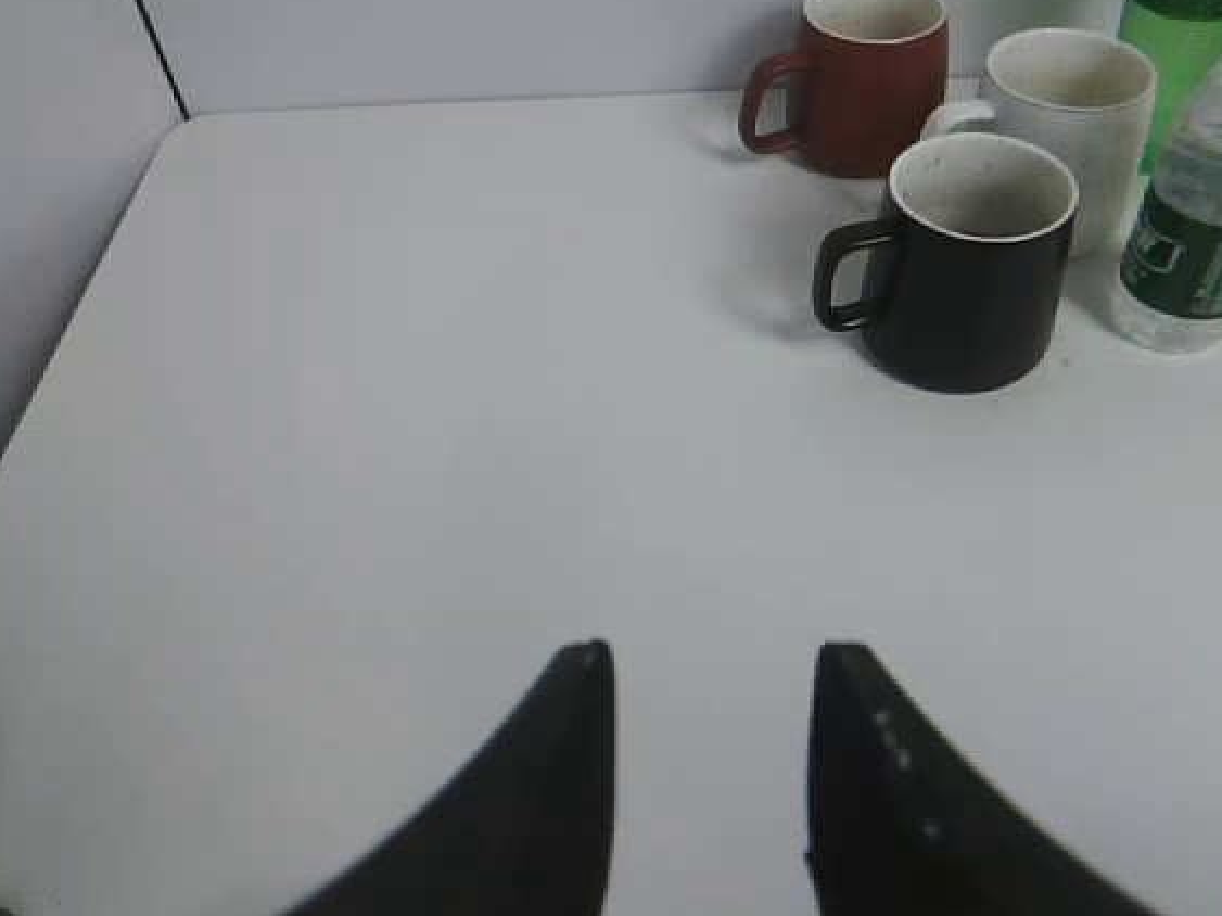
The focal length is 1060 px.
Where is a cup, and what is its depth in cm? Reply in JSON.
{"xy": [867, 68], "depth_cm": 57.0}
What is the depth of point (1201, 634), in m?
0.399
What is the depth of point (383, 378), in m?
0.505
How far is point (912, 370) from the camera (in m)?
0.489
